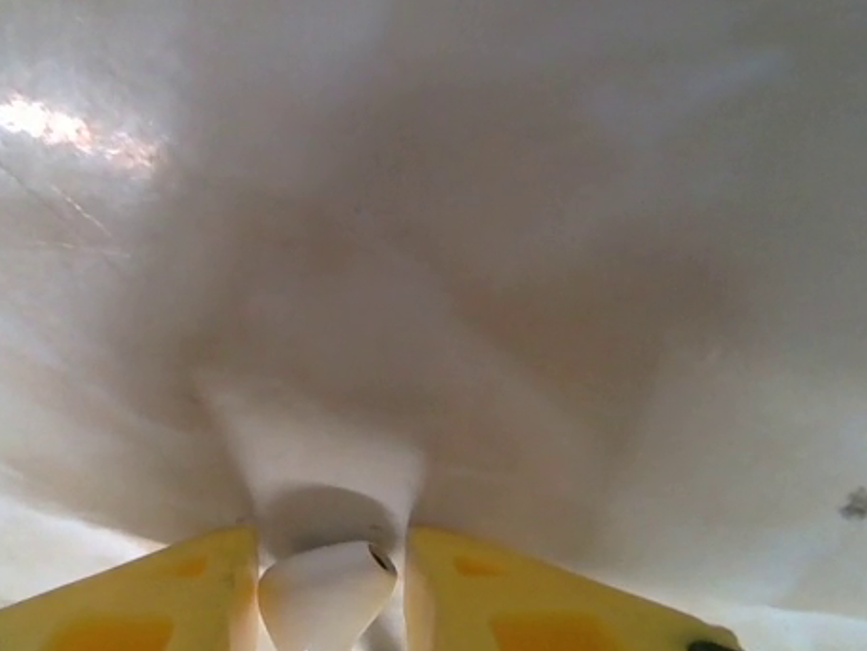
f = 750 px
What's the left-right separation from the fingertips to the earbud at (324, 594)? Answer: Left 0.001 m.
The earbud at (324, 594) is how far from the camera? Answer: 0.088 m.
